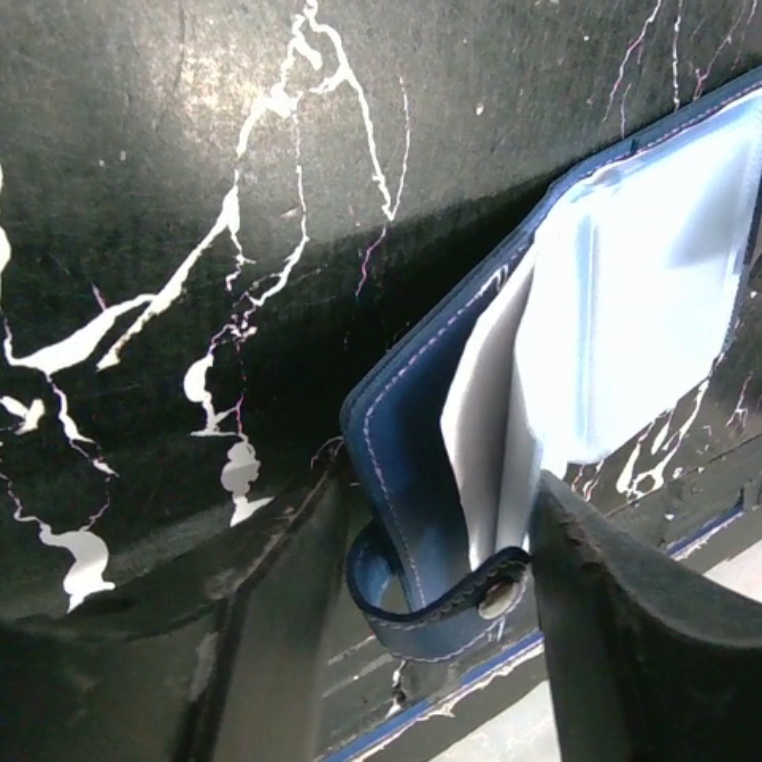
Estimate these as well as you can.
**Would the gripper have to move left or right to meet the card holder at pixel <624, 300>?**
Right

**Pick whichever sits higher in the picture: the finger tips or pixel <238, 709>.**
The finger tips

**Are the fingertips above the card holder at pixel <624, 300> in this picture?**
No

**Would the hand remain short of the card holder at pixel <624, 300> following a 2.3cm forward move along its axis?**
Yes

